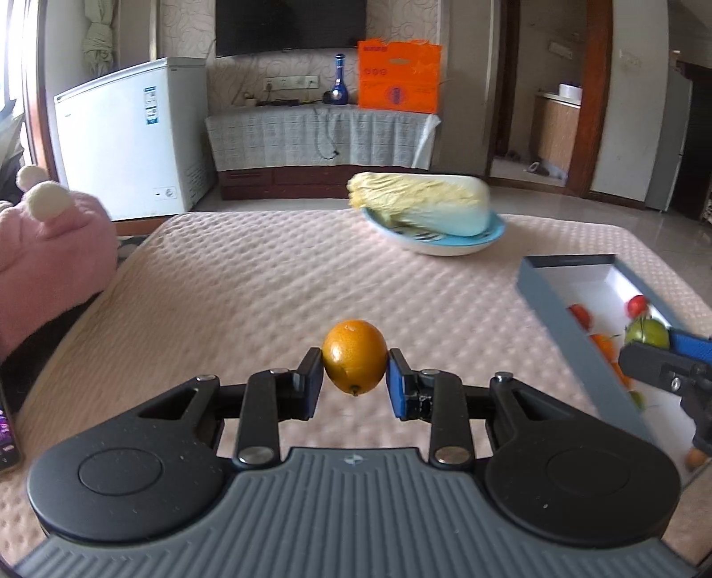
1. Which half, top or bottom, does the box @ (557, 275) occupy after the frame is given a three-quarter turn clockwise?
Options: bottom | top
top
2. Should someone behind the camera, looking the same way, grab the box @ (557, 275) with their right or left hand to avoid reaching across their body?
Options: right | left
right
